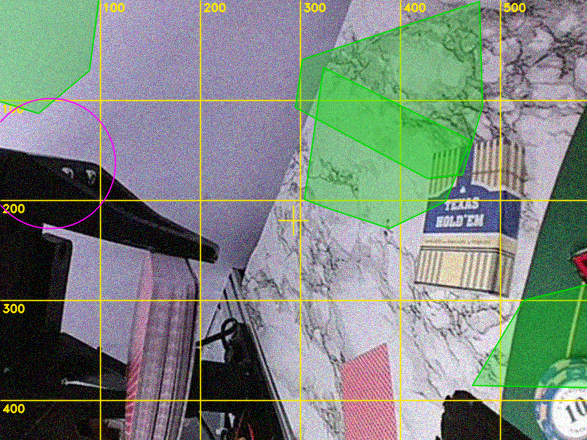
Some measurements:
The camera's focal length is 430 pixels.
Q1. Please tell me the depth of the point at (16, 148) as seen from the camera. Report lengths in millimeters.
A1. approximately 495 millimetres

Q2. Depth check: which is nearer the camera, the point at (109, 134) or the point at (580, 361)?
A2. the point at (580, 361)

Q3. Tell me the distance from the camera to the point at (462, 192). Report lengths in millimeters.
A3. approximately 250 millimetres

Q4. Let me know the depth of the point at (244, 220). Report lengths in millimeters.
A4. approximately 639 millimetres

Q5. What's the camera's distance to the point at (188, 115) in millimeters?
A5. approximately 549 millimetres

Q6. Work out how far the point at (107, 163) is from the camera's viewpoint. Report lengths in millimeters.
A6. approximately 545 millimetres

